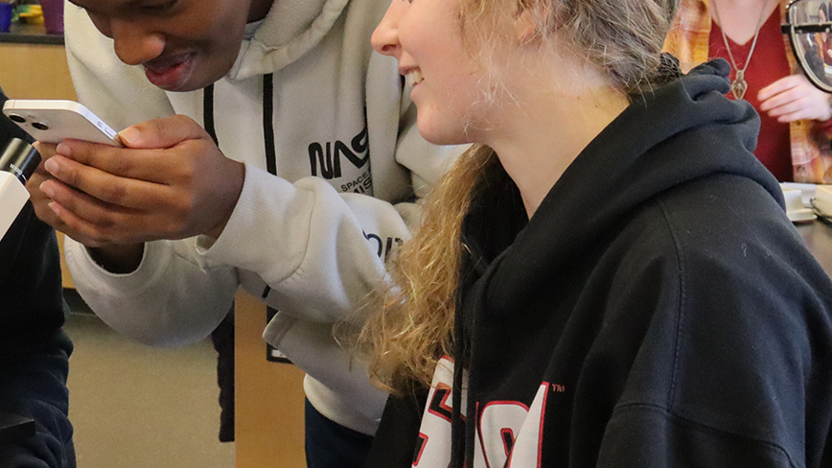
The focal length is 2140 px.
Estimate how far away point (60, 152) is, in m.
1.850
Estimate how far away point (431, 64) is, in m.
1.648
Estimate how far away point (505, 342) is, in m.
1.617
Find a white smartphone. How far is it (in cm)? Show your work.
Position in the image: (58, 120)
Edge pixels: (3, 108), (118, 135)
Apparent size = √((118 - 3)² + (135 - 108)²) = 118 px
Physical size ≈ 9.8 cm
Distance = focal length × physical size / apparent size = 2140 × 9.8 / 118 = 177.7 cm
